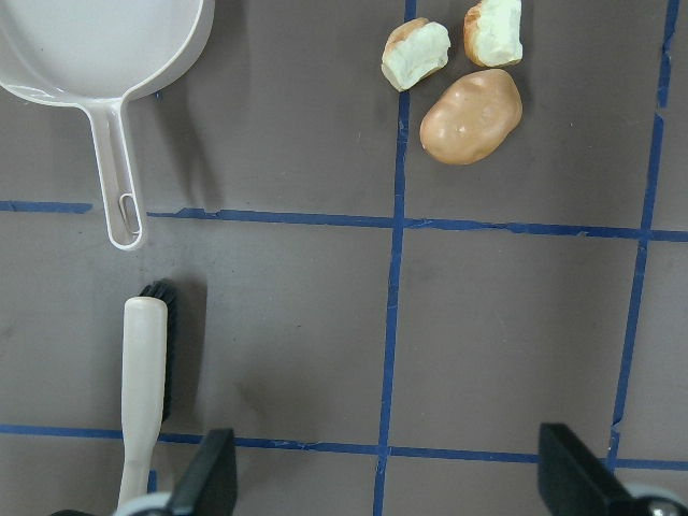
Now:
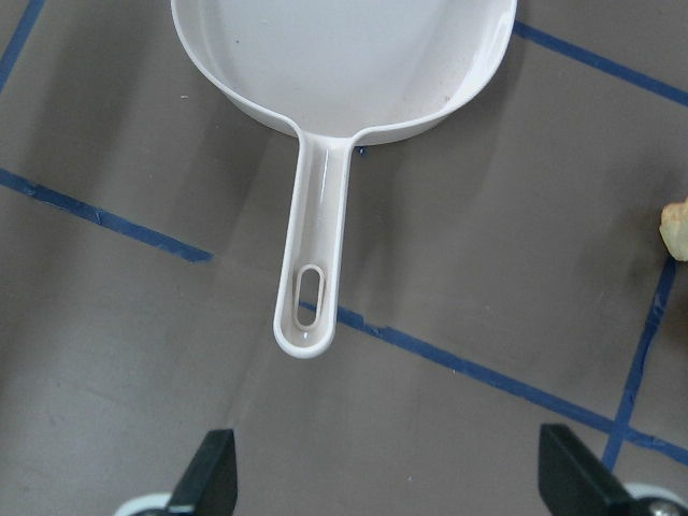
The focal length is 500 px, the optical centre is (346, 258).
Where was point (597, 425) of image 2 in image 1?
[382, 224]
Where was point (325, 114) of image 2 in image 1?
[122, 77]
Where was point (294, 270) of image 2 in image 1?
[116, 200]
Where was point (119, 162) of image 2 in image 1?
[7, 165]
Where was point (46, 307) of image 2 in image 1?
[9, 274]
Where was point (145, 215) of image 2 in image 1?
[39, 193]
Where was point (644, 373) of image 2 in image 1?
[405, 179]
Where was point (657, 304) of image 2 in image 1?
[402, 127]
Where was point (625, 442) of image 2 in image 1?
[405, 229]
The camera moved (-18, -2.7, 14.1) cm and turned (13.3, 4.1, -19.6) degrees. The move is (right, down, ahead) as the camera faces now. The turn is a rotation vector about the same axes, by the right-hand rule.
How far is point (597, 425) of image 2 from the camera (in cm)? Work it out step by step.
In image 1: (382, 224)
Lens distortion: small
Corrected for the turn = (382, 224) rotated by (-13.3, -4.1, 19.6) degrees = (336, 347)
Parallax in x = 336 - 597 = -261 px
Pixels from centre = 336 - 346 = -10 px
Depth = (focal length * move right - pixels from centre * move ahead) / parallax = (500 * (-18) - (-10) * 14.1) / (-261) = (-9000 - (-141)) / (-261) = -8859 / (-261) = 33.9 cm
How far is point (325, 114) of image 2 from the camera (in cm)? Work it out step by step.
In image 1: (122, 77)
Lens distortion: small
Corrected for the turn = (122, 77) rotated by (-13.3, -4.1, 19.6) degrees = (148, 128)
Parallax in x = 148 - 325 = -177 px
Pixels from centre = 148 - 346 = -198 px
Depth = (focal length * move right - pixels from centre * move ahead) / parallax = (500 * (-18) - (-198) * 14.1) / (-177) = (-9000 - (-2791.8)) / (-177) = -6208.2 / (-177) = 35.1 cm
